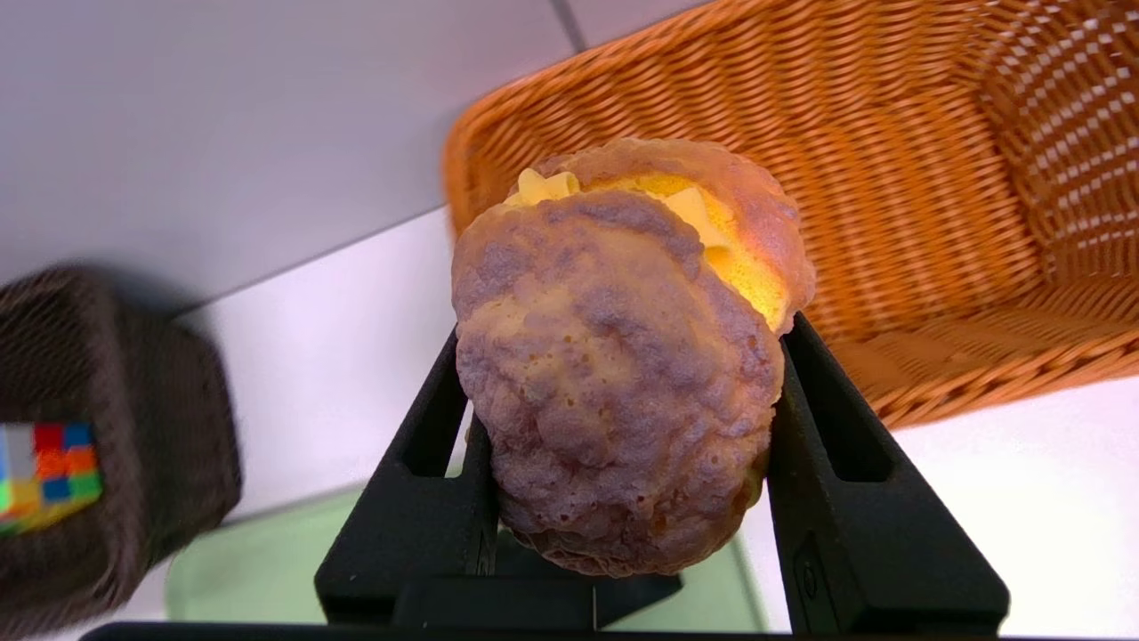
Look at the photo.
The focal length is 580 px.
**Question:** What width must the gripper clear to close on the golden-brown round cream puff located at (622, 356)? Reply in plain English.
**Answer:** Best guess: 5.1 cm.

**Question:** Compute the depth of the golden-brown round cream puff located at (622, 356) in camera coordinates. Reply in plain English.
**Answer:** Depth: 8.2 cm.

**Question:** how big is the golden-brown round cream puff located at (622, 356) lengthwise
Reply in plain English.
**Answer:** I make the golden-brown round cream puff located at (622, 356) about 7.8 cm.

